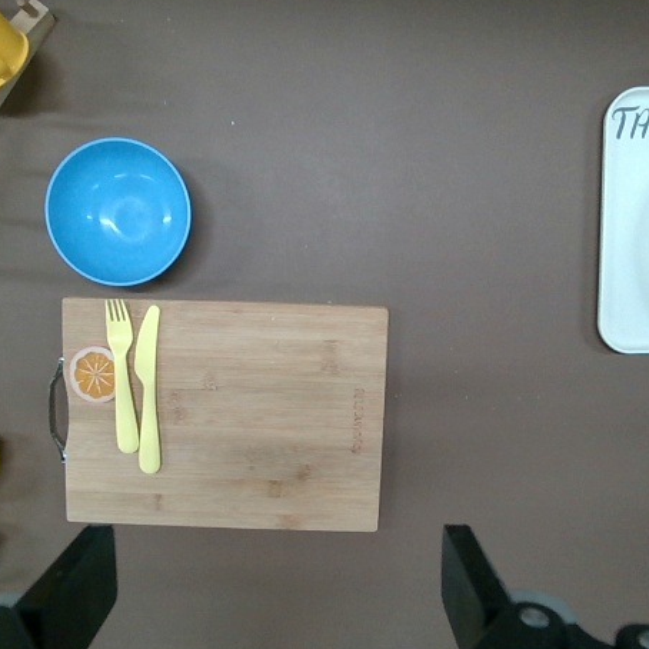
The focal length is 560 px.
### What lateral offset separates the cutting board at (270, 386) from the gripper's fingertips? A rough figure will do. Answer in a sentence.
The TCP must translate sideways to align with the cutting board, by 35 mm left.

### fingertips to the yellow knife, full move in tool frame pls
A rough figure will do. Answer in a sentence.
The displacement from the fingertips to the yellow knife in the end-effector frame is 160 mm left, 6 mm up and 396 mm forward.

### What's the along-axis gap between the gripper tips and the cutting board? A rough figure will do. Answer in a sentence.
In the gripper's forward direction, the gap from the tips to the cutting board measures 400 mm.

